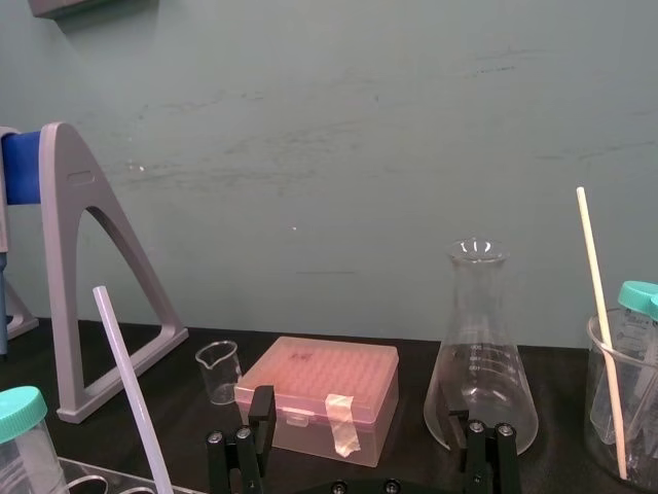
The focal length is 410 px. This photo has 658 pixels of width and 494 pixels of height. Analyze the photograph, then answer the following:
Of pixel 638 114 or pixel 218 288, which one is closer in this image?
pixel 638 114

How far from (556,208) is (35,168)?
652 millimetres

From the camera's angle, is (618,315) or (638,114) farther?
(638,114)

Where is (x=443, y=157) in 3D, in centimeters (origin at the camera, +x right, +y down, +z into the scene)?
(17.0, -14.7, 62.1)

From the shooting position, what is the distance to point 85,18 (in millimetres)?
734

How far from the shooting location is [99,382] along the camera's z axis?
42.1 centimetres

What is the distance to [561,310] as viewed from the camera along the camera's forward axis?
2.113ft

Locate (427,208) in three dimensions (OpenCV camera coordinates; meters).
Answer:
(0.152, -0.073, 0.656)

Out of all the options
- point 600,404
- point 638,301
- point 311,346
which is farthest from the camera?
point 311,346

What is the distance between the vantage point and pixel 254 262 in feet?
2.630

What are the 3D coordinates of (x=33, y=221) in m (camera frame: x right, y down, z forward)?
(-0.729, -0.077, 0.976)

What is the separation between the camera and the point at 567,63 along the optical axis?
1.744 feet

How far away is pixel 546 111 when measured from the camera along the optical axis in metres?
0.558

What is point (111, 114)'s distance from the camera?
2.594ft

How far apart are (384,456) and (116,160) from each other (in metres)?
0.789

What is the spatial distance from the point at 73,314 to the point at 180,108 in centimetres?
48.2

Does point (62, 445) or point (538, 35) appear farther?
point (538, 35)

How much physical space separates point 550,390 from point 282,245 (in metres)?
0.524

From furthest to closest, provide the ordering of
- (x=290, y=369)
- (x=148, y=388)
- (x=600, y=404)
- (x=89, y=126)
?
(x=89, y=126) → (x=148, y=388) → (x=290, y=369) → (x=600, y=404)

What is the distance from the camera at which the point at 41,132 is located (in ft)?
1.205

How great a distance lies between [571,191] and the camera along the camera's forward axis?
58.3 cm

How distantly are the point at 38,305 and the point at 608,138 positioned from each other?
1326 mm

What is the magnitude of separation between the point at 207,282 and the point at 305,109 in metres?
0.422
